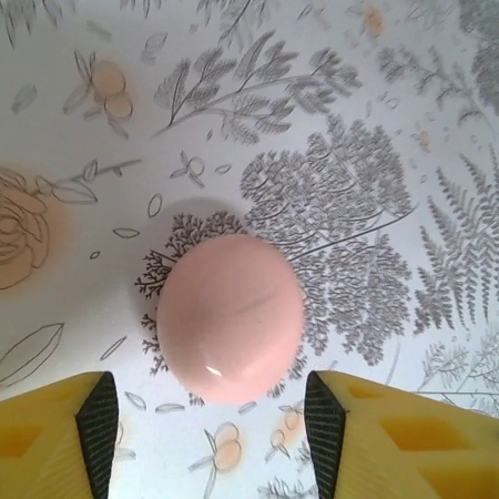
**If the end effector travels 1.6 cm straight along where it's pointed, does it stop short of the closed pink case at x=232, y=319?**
yes

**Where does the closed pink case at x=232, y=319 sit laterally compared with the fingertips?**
0.6 cm right

